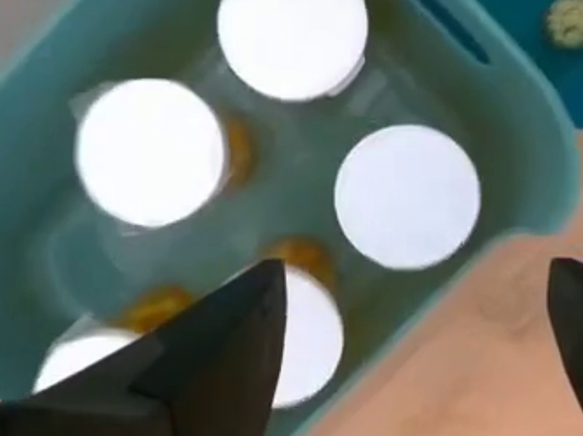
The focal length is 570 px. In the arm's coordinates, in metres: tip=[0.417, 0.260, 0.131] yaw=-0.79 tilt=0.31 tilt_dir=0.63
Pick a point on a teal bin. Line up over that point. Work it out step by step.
Teal bin: pixel (505, 166)
Going straight down, the gripper lands at: (393, 242)
Error right in the picture ~ 0.043 m
Error up in the picture ~ 0.024 m
Picture right, in the arm's axes = (cos(yaw), sin(yaw)) = (cos(-0.79), sin(-0.79)) = (0.704, -0.710)
Picture up, in the arm's axes = (-sin(yaw), cos(yaw)) = (0.710, 0.704)
Move = error right * picture right + error up * picture up = 0.043 * (0.704, -0.710) + 0.024 * (0.710, 0.704) = (0.047, -0.014) m
Target = tip + move = (0.417, 0.260) + (0.047, -0.014) = (0.464, 0.246) m
Length of the move = sqrt(0.047**2 + (-0.014)**2) = 0.049 m
Lined up before moving (within 0.02 m)? 0.049 >= 0.02, so no
